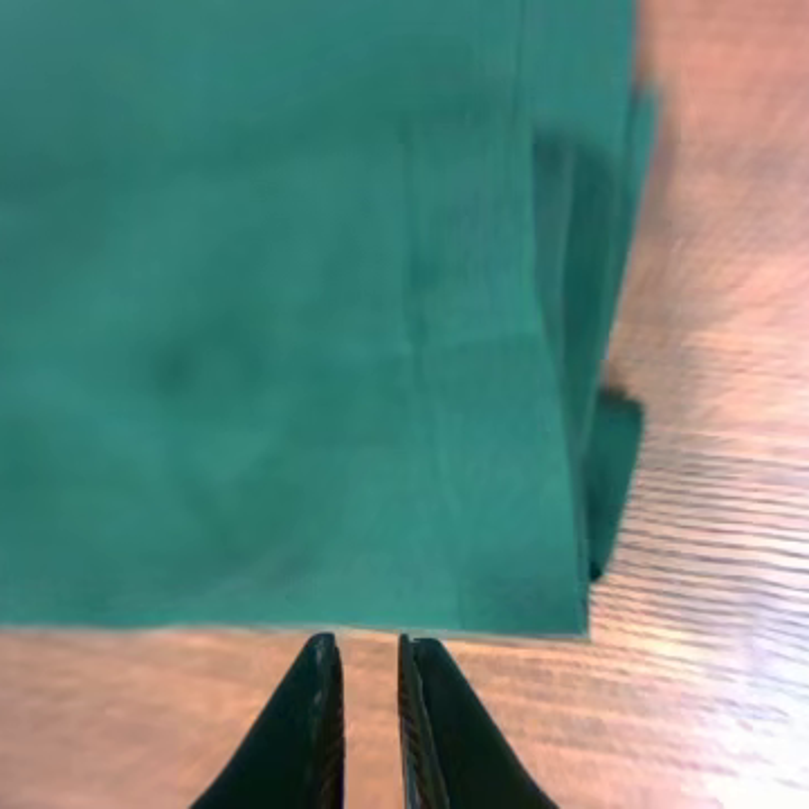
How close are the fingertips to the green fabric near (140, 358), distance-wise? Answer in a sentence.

The Euclidean distance from the gripper fingertips to the green fabric near (140, 358) is 10.7cm.

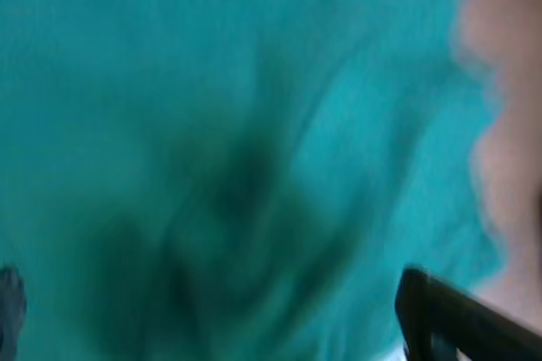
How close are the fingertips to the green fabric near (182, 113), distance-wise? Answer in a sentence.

The Euclidean distance from the gripper fingertips to the green fabric is 16.3cm.

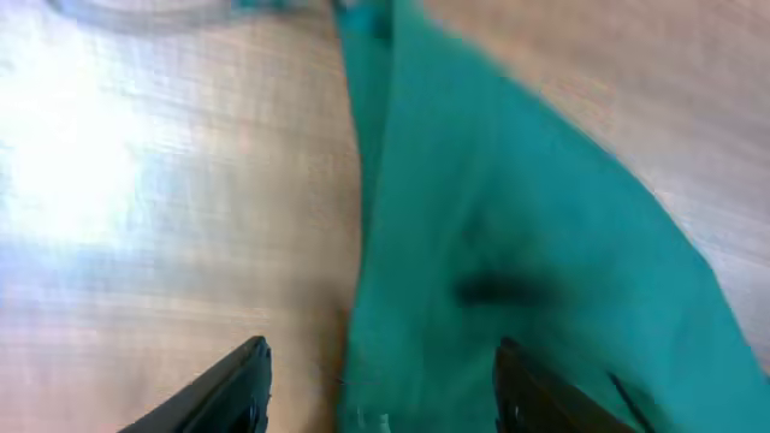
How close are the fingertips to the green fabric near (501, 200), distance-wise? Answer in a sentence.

The Euclidean distance from the gripper fingertips to the green fabric is 11.6cm.

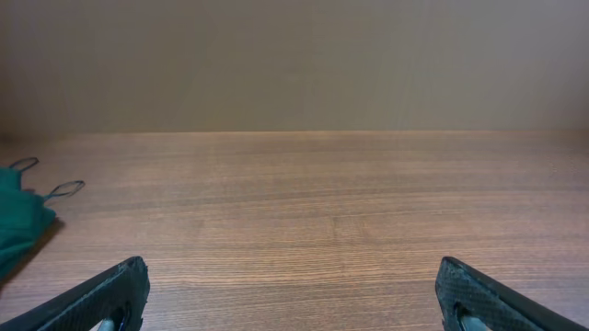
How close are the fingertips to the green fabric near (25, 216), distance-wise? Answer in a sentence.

The Euclidean distance from the gripper fingertips to the green fabric near (25, 216) is 37.9cm.

